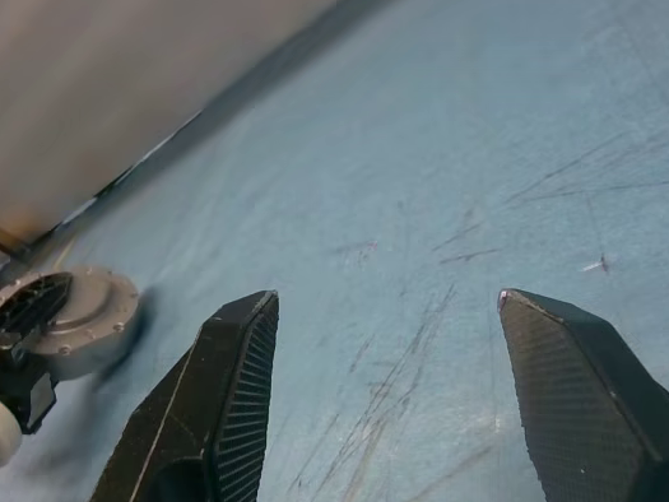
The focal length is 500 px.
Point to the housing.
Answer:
(88, 329)

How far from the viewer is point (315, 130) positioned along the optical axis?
383 mm

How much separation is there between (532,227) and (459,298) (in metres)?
0.038

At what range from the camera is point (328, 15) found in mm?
533

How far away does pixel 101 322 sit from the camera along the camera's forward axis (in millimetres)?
330

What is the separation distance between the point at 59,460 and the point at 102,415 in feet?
0.142

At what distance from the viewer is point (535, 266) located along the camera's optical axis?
17.6 cm

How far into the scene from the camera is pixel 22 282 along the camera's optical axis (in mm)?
334

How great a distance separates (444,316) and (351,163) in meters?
0.150

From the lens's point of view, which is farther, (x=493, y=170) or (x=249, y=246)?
(x=249, y=246)

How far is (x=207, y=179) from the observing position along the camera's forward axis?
48.4cm

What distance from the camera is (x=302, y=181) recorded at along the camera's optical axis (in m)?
0.343

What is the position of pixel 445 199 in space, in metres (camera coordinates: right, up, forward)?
(0.051, 0.024, 0.232)

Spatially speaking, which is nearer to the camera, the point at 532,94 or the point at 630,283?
the point at 630,283

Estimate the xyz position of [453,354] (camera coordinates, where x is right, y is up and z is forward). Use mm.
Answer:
(41, -36, 176)

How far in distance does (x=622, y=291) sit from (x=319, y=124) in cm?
27.7

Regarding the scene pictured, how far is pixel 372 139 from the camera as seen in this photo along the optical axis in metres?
0.312

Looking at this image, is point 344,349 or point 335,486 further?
point 344,349
